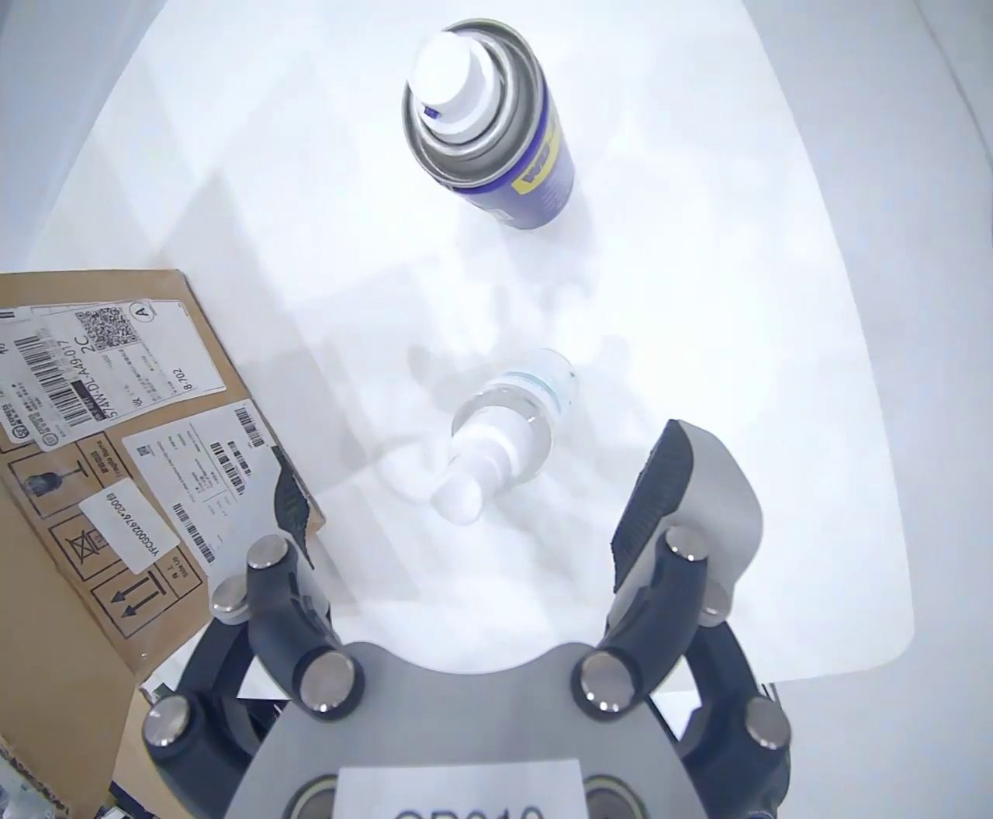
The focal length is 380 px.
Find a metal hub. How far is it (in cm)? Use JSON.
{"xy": [167, 720], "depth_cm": 5.9}
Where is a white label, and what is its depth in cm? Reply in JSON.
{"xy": [119, 510], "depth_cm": 18.5}
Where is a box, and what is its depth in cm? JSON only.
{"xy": [98, 630], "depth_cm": 16.3}
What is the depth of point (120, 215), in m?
0.28
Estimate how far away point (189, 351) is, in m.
0.24
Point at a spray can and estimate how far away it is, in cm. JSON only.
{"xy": [481, 120], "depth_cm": 10.0}
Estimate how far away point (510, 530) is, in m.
0.27
